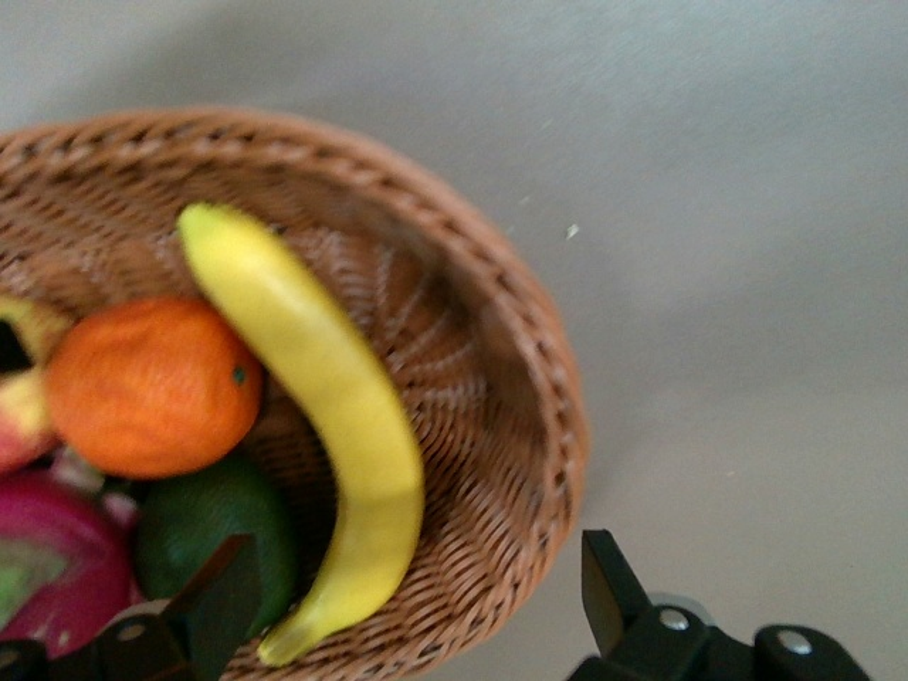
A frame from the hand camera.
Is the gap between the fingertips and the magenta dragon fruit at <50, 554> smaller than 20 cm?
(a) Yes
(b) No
(a)
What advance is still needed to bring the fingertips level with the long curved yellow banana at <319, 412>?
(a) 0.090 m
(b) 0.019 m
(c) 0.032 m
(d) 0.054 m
(d)
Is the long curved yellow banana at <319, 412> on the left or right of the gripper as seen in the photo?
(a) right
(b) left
(b)
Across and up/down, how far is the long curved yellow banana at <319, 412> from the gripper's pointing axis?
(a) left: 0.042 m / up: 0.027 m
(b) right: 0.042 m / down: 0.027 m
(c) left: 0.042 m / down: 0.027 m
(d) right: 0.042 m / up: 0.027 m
(a)
